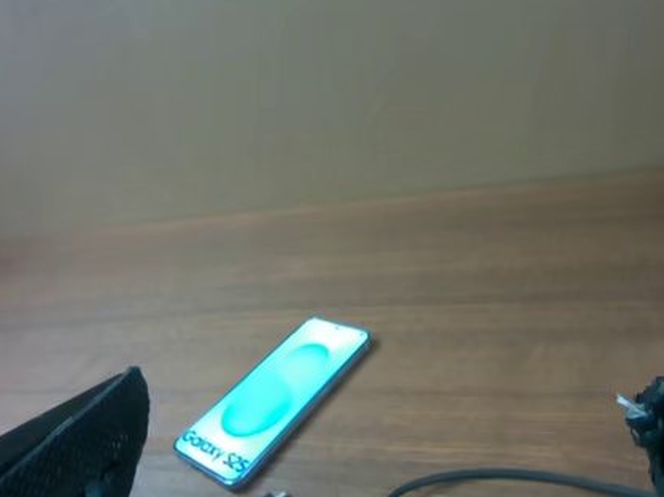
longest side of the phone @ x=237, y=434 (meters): 0.142
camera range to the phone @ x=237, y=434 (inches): 13.1
